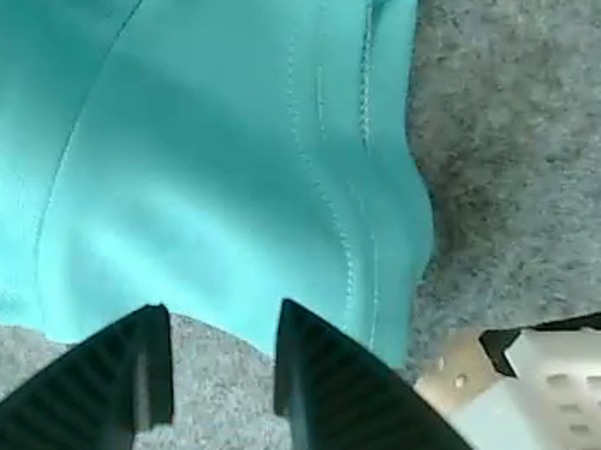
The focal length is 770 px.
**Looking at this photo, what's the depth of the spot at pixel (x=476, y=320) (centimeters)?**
Seen from the camera, the spot at pixel (x=476, y=320) lies at a depth of 21.6 centimeters.

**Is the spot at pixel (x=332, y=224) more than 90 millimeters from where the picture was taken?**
yes

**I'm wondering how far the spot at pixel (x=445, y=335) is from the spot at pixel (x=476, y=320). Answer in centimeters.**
Measured point to point, the spot at pixel (x=476, y=320) and the spot at pixel (x=445, y=335) are 0.9 centimeters apart.

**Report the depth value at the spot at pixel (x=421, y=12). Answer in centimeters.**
From the lens, the spot at pixel (x=421, y=12) is about 18.3 centimeters away.

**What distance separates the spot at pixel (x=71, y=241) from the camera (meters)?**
The z-distance from the camera to the spot at pixel (x=71, y=241) is 0.188 meters.

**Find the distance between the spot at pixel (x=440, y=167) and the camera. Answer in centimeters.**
The distance between the lens and the spot at pixel (x=440, y=167) is 20.0 centimeters.

